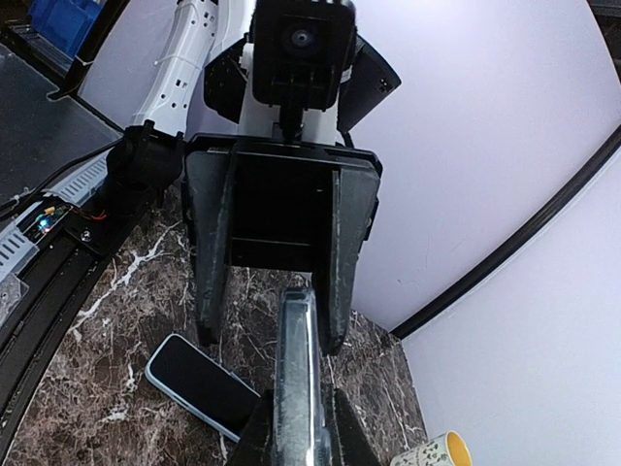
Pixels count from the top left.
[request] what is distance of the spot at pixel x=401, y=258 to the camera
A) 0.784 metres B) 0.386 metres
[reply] A) 0.784 metres
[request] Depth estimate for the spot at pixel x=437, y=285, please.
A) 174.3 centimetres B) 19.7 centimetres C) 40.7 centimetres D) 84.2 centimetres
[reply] D) 84.2 centimetres
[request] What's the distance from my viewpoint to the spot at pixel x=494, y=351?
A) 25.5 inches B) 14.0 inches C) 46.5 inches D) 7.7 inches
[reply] A) 25.5 inches
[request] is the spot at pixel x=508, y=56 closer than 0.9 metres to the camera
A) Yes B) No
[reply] A) Yes
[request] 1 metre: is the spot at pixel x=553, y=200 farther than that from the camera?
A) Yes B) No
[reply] B) No
